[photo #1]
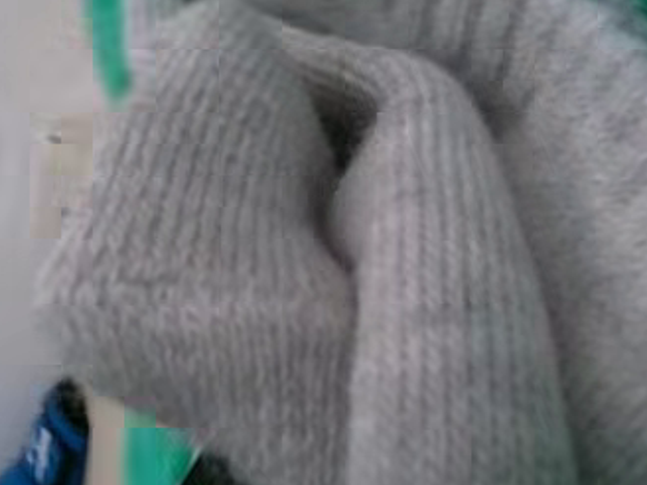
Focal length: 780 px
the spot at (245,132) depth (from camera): 6.4 cm
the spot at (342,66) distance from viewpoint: 6.9 cm
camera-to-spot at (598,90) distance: 6.5 cm
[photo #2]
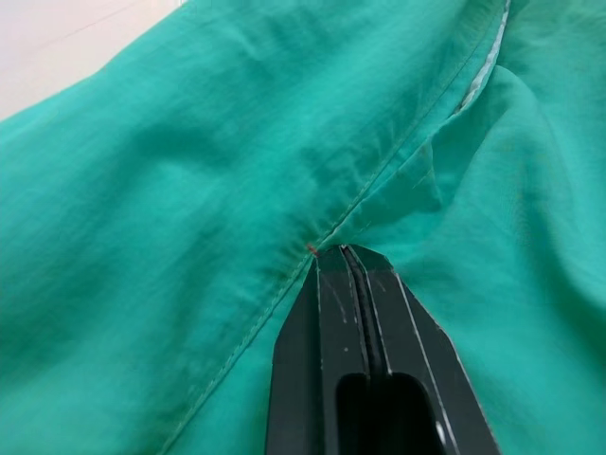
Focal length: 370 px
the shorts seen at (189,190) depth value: 8.3 cm
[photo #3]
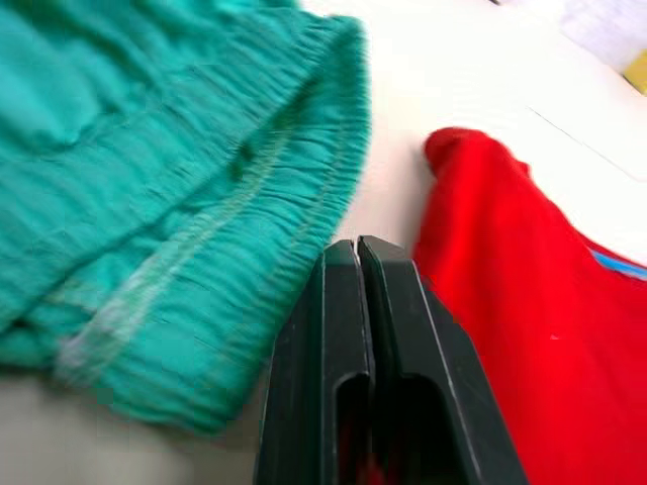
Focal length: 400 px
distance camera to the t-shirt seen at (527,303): 10.8 cm
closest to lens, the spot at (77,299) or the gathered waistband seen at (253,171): The spot at (77,299)
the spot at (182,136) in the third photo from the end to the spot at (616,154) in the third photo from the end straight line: 3.5 cm
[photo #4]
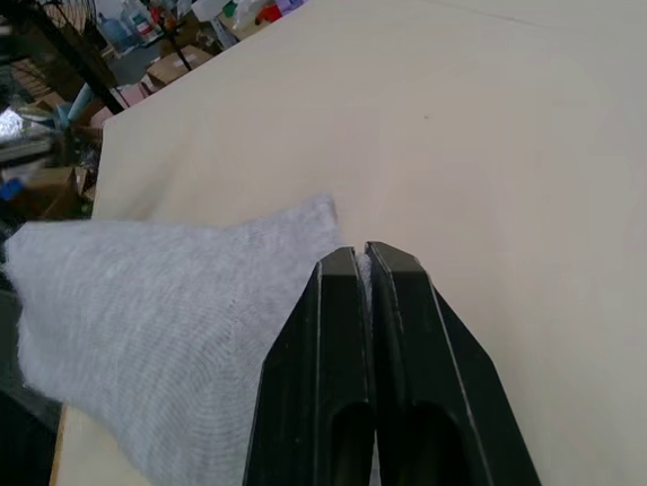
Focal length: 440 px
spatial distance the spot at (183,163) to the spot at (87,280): 23.5 cm
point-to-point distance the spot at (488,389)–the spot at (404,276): 2.3 cm
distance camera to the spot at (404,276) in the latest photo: 7.5 cm
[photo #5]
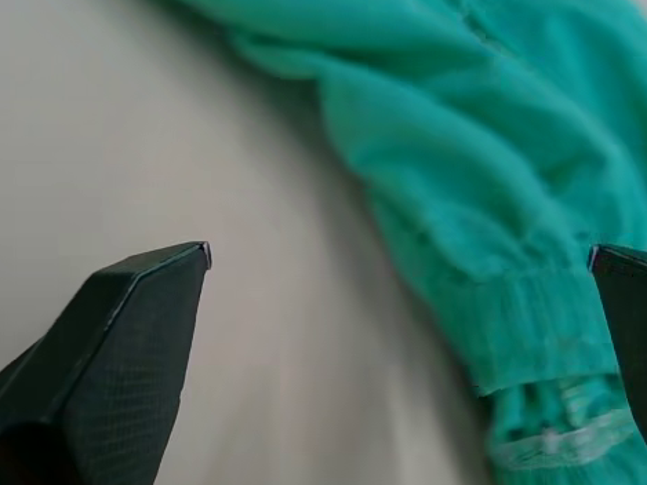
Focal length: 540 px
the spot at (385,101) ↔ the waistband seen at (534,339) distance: 7.2 cm
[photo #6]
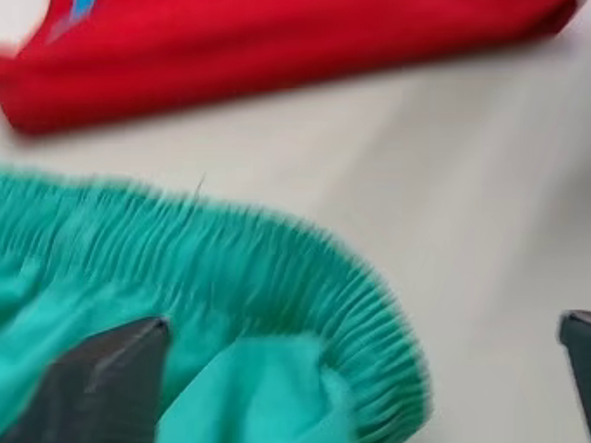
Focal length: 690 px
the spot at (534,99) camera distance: 26.7 cm
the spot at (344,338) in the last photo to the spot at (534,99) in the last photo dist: 17.0 cm
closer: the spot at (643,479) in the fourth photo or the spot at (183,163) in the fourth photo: The spot at (643,479) in the fourth photo
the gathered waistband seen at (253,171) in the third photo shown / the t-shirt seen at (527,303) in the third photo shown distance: 8.3 cm
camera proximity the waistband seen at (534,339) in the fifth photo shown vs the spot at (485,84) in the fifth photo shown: The waistband seen at (534,339) in the fifth photo shown
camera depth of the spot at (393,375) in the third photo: 5.5 cm
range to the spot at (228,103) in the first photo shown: 6.3 cm
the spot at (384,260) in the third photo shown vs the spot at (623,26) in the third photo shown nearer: The spot at (384,260) in the third photo shown
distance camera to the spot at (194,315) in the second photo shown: 8.0 cm
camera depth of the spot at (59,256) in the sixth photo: 15.7 cm
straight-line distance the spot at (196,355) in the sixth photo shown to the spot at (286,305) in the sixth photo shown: 2.1 cm
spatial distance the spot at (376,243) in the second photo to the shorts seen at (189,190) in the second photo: 4.9 cm
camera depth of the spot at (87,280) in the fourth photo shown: 16.7 cm
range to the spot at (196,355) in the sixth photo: 14.0 cm
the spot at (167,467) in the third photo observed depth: 6.7 cm
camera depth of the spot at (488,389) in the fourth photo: 6.1 cm
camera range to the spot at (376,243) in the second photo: 9.8 cm
